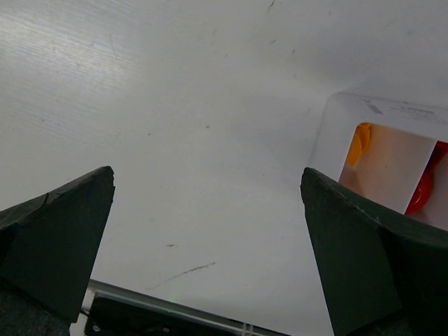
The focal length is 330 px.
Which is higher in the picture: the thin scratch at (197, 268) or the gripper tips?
The gripper tips are higher in the picture.
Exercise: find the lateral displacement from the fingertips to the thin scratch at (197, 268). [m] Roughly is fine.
My estimate is 0.02 m left.
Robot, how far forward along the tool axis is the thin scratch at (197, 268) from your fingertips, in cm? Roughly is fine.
5 cm ahead.
